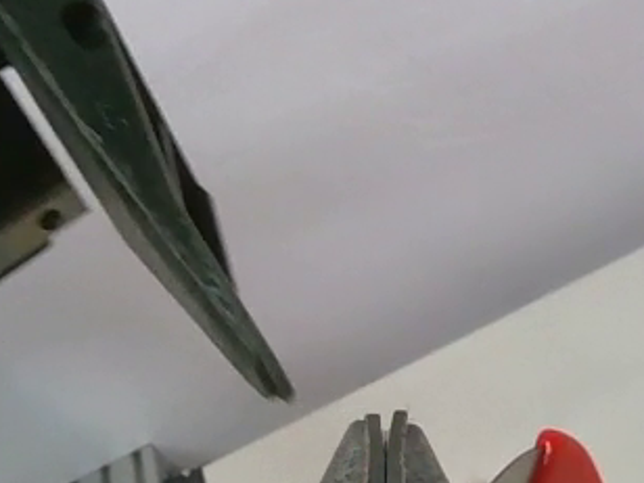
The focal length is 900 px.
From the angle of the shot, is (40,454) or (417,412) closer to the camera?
(417,412)

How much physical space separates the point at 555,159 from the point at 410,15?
0.18m

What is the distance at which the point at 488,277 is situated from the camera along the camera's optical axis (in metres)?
0.81

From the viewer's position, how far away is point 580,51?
75.0cm

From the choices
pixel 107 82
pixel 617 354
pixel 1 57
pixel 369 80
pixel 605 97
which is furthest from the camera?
pixel 605 97

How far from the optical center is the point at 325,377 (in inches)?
31.74

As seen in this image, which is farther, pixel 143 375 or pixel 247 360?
pixel 143 375

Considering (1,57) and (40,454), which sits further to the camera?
(40,454)

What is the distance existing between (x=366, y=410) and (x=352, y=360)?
0.300ft

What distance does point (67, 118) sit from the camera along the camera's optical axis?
18.0cm

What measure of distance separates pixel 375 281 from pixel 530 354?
0.15 metres

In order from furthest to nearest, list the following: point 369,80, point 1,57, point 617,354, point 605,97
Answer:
1. point 605,97
2. point 369,80
3. point 617,354
4. point 1,57

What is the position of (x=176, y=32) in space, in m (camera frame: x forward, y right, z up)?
(0.670, -0.101, 0.147)

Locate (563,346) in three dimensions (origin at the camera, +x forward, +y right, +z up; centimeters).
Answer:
(68.9, 18.9, -8.2)

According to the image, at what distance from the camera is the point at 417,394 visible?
2.330 ft

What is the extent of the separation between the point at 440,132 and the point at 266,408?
0.28 metres

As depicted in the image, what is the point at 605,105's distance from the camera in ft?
2.54

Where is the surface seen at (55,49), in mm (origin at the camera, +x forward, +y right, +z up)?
(176, -49, 35)

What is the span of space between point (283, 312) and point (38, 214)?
558 millimetres

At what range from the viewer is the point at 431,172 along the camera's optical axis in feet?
2.48

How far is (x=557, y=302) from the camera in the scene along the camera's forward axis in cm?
74.4

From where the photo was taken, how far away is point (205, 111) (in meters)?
0.69

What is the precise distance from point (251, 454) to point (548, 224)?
329 mm
